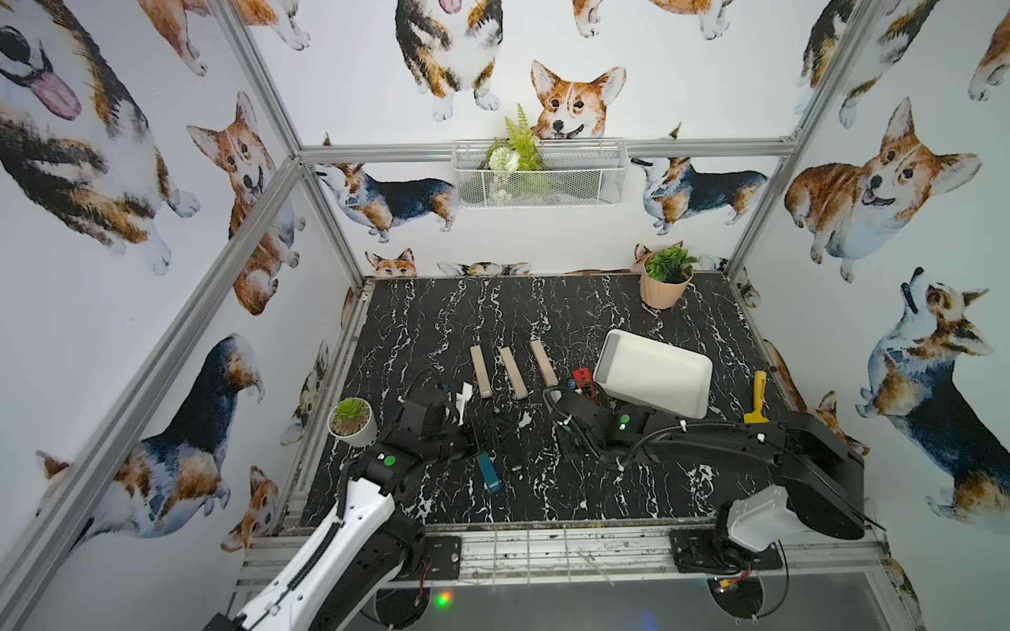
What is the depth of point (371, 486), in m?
0.527
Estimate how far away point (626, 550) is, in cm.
77.0
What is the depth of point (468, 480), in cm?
84.9
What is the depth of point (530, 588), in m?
0.736
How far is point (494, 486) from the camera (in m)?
0.823
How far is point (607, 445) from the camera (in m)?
0.624
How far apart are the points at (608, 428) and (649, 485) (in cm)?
29.7
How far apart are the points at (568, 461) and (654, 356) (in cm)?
36.0
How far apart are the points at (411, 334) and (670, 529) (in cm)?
79.0
